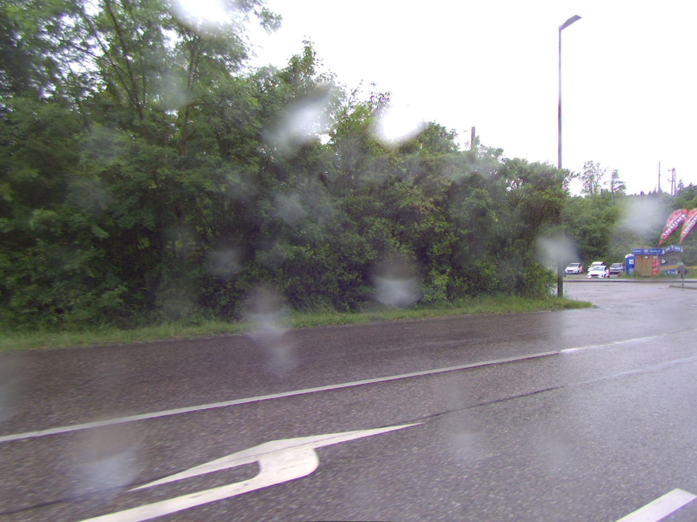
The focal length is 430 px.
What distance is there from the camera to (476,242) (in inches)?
587

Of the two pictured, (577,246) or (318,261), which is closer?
(318,261)

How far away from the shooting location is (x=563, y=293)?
15.6m

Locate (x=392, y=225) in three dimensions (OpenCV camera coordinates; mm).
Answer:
(1290, -1006, 12617)

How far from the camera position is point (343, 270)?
11431mm

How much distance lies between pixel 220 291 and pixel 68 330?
4.53 metres

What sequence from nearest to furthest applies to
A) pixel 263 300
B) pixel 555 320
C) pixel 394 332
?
1. pixel 555 320
2. pixel 263 300
3. pixel 394 332

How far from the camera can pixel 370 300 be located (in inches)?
516

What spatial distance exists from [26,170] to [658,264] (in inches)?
1795

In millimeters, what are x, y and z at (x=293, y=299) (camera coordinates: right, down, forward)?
(-1445, 998, 11396)

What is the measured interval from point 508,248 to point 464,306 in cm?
465

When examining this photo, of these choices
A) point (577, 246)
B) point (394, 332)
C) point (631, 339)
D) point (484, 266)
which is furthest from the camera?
point (577, 246)

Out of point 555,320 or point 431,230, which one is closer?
point 555,320

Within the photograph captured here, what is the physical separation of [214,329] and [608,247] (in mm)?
65676

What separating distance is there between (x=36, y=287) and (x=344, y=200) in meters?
7.89

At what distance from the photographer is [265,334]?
909cm

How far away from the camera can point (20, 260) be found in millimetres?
8568

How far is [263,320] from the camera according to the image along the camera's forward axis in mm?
9294

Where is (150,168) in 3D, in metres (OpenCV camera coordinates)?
(-4.18, -1.89, 9.07)

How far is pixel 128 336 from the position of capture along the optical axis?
7.89 meters

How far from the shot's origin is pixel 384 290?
1399 cm

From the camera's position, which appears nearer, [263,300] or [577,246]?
[263,300]

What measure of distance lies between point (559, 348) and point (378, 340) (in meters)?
6.55
